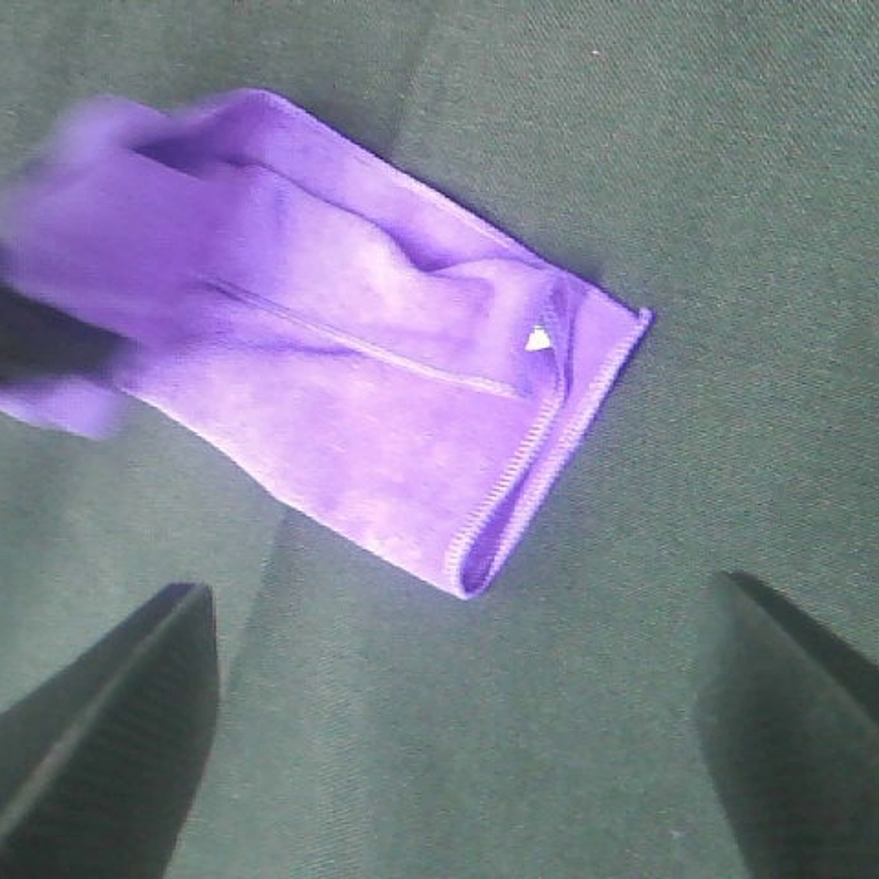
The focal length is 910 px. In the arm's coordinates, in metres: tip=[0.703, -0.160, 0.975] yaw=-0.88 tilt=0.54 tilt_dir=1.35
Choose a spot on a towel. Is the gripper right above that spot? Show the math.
Towel: at (361, 367)
Going straight down, the gripper lands at: (647, 527)
Gap right in the image ≈ -0.108 m
Gap up in the image ≈ 0.059 m
Image right, in the arm's axes = (cos(yaw), sin(yaw)) = (cos(-0.88), sin(-0.88)) = (0.637, -0.771)
Image up, in the arm's axes = (-sin(yaw), cos(yaw)) = (0.771, 0.637)
Move = gap right × image right + gap up × image up = -0.108 × (0.637, -0.771) + 0.059 × (0.771, 0.637) = (-0.023, 0.121) m
Target = tip + move = (0.703, -0.160) + (-0.023, 0.121) = (0.680, -0.039) m
Length of the move = √((-0.023)² + 0.121²) = 0.123 m
Lined up (within 0.02 m)? 0.123 ≥ 0.02, so no
